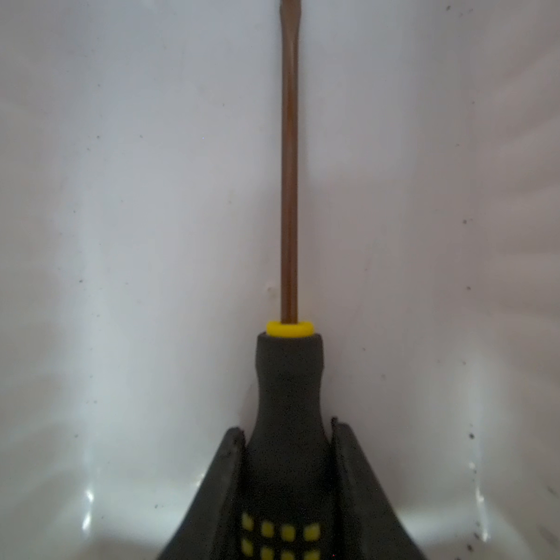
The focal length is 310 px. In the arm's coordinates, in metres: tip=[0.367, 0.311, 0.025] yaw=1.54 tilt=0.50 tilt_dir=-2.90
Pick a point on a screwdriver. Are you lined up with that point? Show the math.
Screwdriver: at (287, 529)
Where the gripper would land: (281, 453)
Error right in the picture ≈ 0.004 m
Error up in the picture ≈ -0.009 m
Picture right, in the arm's axes = (cos(yaw), sin(yaw)) = (cos(1.54), sin(1.54)) = (0.031, 1.000)
Picture up, in the arm's axes = (-sin(yaw), cos(yaw)) = (-1.000, 0.031)
Move = error right × picture right + error up × picture up = 0.004 × (0.031, 1.000) + (-0.009) × (-1.000, 0.031) = (0.009, 0.004) m
New position = tip + move = (0.367, 0.311) + (0.009, 0.004) = (0.376, 0.315) m
Length of the move = √(0.009² + 0.004²) = 0.010 m
Lined up (within 0.02 m)? 0.010 < 0.02, so yes
